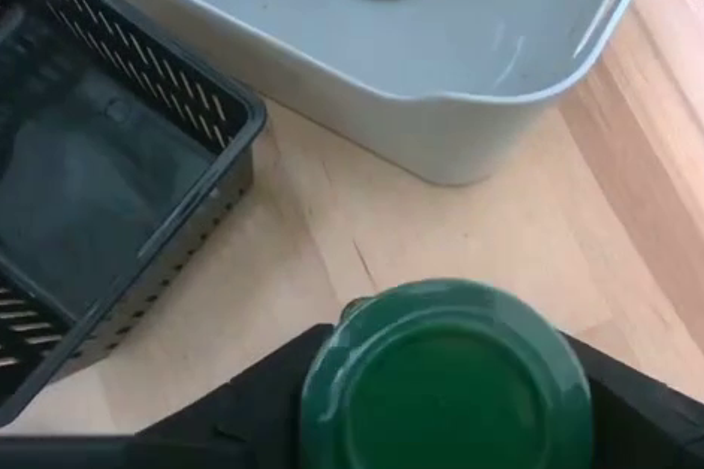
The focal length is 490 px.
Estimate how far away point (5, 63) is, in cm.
19.9
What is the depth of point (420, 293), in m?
0.075
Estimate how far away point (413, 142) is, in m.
0.156
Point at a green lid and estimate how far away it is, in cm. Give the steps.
Pixel: (446, 401)
Endpoints: (302, 402), (589, 402)
Size in pixels = 589 − 302 = 287 px
Real size ≈ 4.3 cm
Depth = focal length × real size ÷ size in pixels = 490 × 4.3 ÷ 287 = 7.3 cm
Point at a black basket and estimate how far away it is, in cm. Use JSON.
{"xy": [87, 130], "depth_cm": 19.4}
